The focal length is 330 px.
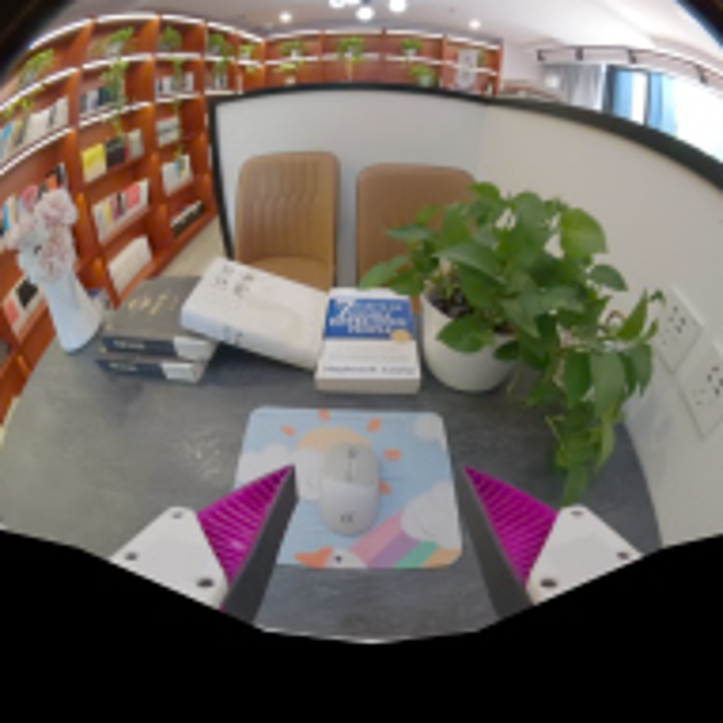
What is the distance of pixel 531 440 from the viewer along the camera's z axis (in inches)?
15.55

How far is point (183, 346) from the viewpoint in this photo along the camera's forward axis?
1.434 ft

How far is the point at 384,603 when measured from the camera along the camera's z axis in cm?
26.2

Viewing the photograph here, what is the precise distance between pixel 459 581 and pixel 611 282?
1.166ft

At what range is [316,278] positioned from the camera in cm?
118.2

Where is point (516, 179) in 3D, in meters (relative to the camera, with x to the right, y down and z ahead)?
(0.476, -0.554, 0.824)

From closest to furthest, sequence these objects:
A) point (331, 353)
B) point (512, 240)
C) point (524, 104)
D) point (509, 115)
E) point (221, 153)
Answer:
1. point (512, 240)
2. point (331, 353)
3. point (524, 104)
4. point (509, 115)
5. point (221, 153)

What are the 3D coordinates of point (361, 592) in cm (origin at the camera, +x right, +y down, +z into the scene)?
(-0.2, 23.2, 27.2)

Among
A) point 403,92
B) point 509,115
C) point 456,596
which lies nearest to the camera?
point 456,596

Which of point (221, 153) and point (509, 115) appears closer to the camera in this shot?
point (509, 115)

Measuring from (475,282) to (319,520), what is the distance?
0.282 m

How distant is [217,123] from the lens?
101.7 centimetres

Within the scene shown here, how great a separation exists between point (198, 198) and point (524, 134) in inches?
121.93

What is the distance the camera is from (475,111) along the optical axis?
0.970 m

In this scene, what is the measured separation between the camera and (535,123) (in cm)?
62.6

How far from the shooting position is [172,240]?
7.346 ft

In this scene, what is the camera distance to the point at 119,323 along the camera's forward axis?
455 millimetres

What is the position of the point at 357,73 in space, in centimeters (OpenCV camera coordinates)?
(-9.0, -379.5, 312.4)

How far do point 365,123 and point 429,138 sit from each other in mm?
263

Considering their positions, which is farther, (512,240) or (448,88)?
(448,88)

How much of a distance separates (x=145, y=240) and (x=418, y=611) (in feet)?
9.039

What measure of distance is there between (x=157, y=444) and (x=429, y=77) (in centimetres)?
480.6

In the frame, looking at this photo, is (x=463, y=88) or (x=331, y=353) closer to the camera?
(x=331, y=353)
